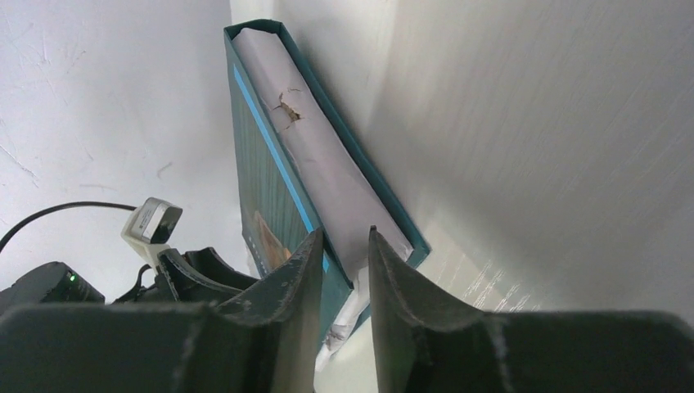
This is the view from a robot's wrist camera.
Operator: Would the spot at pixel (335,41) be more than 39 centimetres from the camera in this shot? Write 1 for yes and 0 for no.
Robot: 0
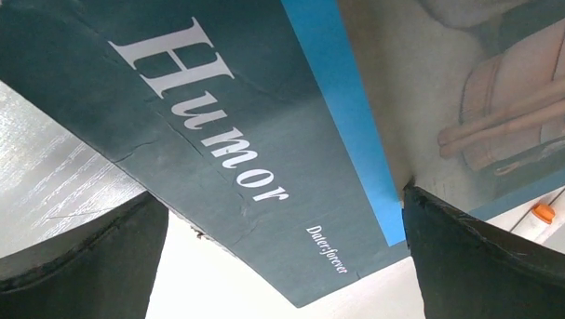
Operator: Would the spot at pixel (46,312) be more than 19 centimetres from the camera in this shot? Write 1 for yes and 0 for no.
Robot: 0
